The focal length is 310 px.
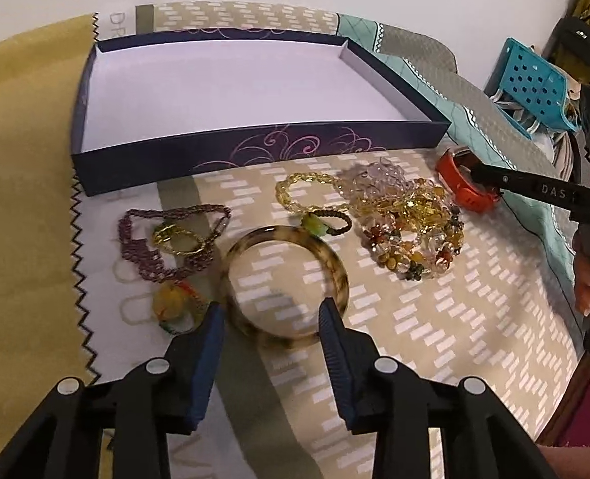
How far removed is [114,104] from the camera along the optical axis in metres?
0.190

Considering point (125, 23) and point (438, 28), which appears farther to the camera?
point (438, 28)

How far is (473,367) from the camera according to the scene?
5.49 inches

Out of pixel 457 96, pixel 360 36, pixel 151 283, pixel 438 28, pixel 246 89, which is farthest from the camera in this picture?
pixel 438 28

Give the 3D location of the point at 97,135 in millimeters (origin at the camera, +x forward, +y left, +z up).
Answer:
(168, 135, 72)

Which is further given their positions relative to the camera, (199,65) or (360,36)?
(360,36)

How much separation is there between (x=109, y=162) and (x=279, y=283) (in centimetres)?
10.8

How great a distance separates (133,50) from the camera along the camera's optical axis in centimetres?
22.4

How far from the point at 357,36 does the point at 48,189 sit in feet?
1.566

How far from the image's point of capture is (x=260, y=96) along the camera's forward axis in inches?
9.24

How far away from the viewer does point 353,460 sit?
0.102 metres

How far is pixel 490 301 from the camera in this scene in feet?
0.570

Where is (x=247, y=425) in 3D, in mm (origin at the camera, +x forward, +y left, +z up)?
(104, 17, -74)

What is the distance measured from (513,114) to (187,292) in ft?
3.206

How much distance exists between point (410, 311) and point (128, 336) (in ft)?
0.461

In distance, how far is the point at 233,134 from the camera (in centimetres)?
15.8

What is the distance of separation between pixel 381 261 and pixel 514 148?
353mm

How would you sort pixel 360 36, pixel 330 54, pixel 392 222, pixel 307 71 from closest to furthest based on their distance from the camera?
pixel 392 222 → pixel 307 71 → pixel 330 54 → pixel 360 36

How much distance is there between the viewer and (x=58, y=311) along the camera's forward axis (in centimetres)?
10.5

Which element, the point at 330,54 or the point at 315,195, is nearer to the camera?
the point at 315,195

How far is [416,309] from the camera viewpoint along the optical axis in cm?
15.6

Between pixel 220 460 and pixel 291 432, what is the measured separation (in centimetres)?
3.1

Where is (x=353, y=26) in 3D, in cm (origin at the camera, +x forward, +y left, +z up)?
(39.1, -10.1, 33.7)
